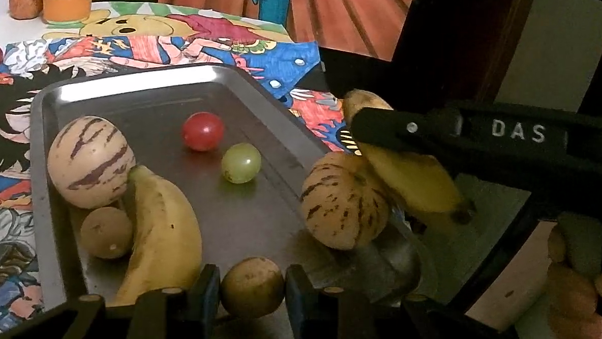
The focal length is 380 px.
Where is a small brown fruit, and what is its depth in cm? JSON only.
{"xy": [106, 232], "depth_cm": 17.6}
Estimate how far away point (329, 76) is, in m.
0.92
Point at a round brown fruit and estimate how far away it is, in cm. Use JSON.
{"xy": [252, 287], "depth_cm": 13.5}
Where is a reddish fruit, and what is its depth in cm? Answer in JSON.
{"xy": [25, 0], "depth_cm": 47.0}
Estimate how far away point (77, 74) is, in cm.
35.1
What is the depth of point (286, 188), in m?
0.26
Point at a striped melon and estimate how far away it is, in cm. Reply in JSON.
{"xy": [91, 162], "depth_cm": 18.8}
